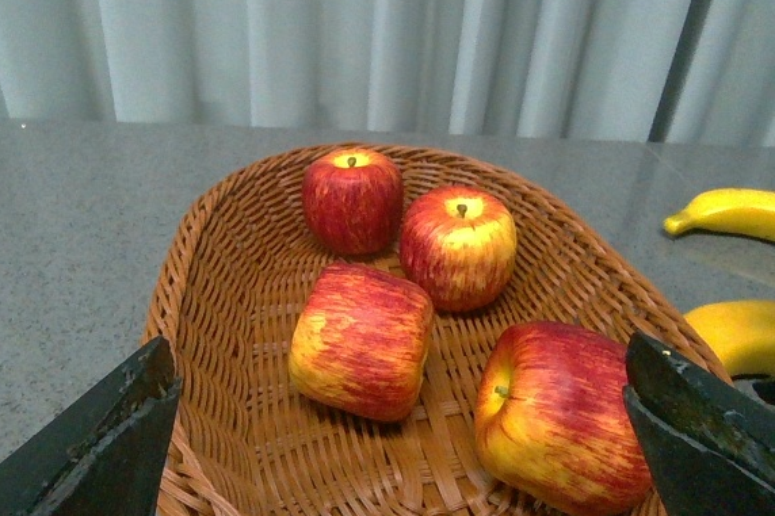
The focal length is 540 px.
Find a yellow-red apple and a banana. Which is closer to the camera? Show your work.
Yellow-red apple: at (457, 240), depth ≈ 29.8 cm
Banana: at (735, 210), depth ≈ 43.8 cm
Compare the depths: 29.8 < 43.8
Answer: yellow-red apple
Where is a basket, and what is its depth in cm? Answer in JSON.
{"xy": [270, 465], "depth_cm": 23.7}
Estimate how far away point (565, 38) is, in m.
0.596
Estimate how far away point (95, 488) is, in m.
0.072
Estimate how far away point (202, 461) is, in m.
0.178
